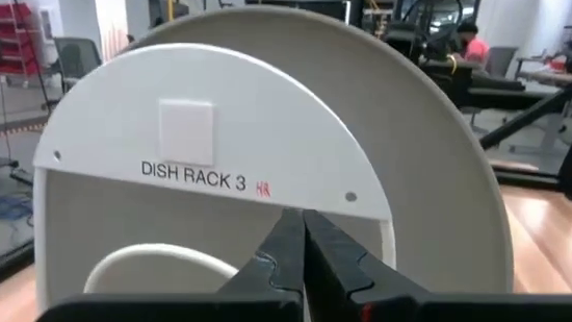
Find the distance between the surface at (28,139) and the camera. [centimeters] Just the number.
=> 302.6
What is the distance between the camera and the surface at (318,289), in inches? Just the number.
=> 3.1
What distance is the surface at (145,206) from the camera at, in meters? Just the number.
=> 0.156
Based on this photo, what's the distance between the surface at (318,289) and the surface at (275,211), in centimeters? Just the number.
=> 6.6
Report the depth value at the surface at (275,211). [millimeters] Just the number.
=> 144
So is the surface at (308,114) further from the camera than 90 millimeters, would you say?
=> Yep.
